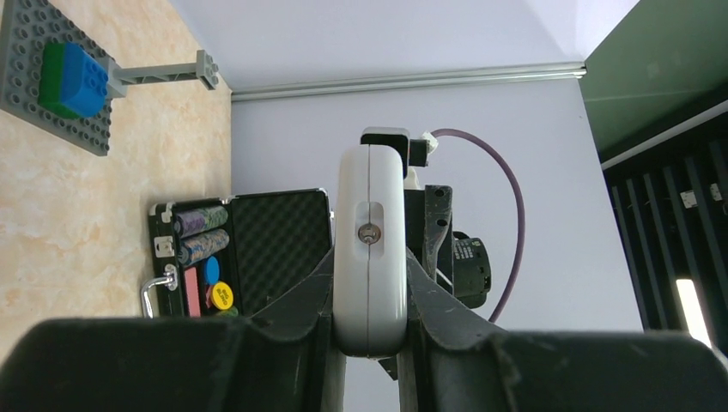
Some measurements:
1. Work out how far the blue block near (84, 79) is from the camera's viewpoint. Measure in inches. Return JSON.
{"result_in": 14}
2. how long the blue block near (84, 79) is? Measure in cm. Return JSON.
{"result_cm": 6}
